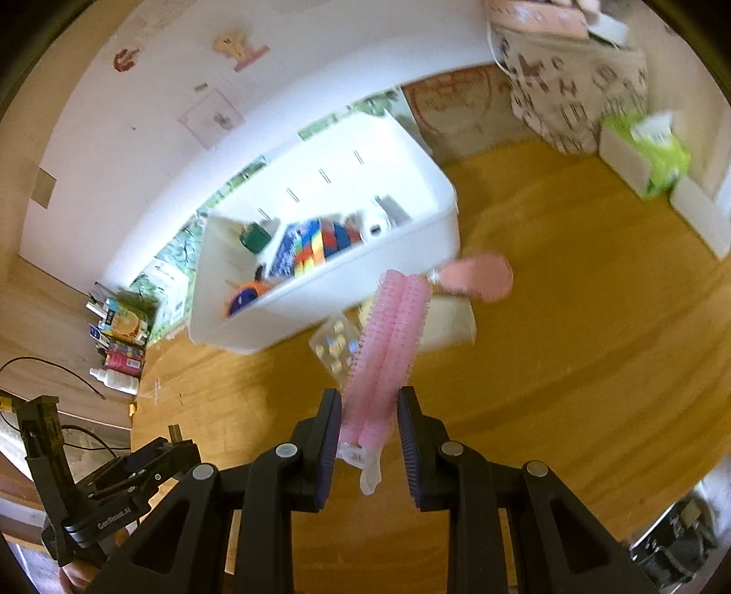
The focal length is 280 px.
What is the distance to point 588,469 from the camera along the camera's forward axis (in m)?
0.16

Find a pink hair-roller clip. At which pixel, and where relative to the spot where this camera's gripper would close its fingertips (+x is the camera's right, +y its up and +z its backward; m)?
[388,347], offset (0.008, 0.025, 0.003)

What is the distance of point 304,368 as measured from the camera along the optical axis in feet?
1.01

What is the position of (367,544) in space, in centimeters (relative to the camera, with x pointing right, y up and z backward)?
(-0.2, -21.7, -21.2)

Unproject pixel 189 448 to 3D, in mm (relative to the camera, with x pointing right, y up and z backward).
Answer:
(-152, -107, -186)

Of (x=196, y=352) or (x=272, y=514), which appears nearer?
(x=272, y=514)

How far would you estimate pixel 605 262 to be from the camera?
205 mm

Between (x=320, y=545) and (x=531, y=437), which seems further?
(x=320, y=545)

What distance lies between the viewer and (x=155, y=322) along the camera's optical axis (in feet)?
1.73

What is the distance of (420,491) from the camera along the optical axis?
0.07 meters

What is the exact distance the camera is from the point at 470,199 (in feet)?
0.96

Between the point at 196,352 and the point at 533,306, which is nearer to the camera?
the point at 533,306

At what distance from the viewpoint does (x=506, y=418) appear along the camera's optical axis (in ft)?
0.68

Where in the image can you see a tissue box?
(648, 156)

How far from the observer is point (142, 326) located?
503 mm

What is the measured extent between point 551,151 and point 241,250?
0.49 m

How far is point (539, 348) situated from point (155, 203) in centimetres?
55.8

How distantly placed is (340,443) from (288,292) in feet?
0.50

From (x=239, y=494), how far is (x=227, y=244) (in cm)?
41.2
